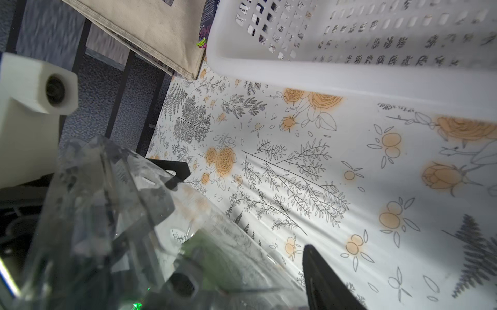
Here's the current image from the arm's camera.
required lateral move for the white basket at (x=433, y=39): Right.
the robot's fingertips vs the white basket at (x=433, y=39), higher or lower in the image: Lower.
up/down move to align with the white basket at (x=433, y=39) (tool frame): 10.4 centimeters up.
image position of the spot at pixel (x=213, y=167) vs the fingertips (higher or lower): Higher.
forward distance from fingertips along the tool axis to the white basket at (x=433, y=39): 9.7 centimeters.
